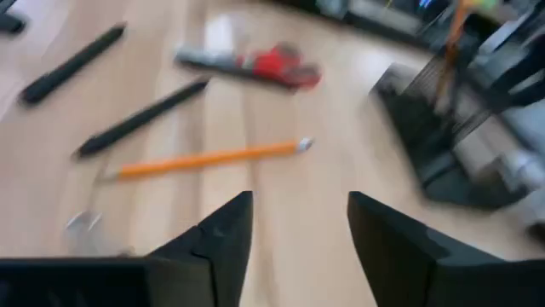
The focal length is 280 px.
Q1. How far off is the orange pencil near column 456, row 26 from the hand's fingertips?
A1. 0.385 m

